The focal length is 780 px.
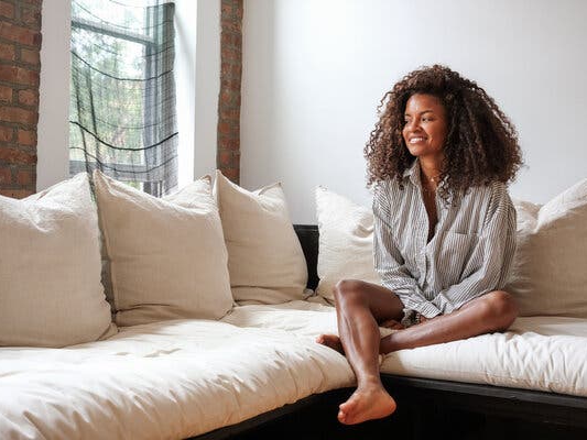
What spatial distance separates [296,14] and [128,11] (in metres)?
0.88

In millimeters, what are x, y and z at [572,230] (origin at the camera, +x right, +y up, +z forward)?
(1002, -38, 2806)

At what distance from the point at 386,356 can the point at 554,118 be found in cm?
146

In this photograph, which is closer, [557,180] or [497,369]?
[497,369]

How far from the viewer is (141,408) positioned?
161 cm

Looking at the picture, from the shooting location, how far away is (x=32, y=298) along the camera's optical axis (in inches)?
85.3

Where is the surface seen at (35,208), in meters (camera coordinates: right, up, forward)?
(-0.75, 0.03, 2.30)

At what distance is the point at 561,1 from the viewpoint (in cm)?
326

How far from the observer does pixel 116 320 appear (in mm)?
2615

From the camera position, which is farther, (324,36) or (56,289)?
(324,36)

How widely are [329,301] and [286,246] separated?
0.97 feet

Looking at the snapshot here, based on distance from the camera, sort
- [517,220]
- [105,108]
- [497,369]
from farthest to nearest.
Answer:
1. [105,108]
2. [517,220]
3. [497,369]

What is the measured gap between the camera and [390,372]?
2361 millimetres

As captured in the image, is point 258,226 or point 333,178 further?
point 333,178

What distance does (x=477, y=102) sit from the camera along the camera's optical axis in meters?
2.80

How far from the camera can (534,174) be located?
131 inches

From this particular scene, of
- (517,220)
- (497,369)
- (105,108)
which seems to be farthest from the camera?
(105,108)

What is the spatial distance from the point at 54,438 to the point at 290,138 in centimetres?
287

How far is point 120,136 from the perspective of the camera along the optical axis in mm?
3774

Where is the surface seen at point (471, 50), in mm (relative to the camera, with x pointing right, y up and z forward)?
(795, 759, 3488)

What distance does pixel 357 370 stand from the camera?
7.43 ft

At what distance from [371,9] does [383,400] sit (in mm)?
2292

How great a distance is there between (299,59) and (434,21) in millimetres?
812
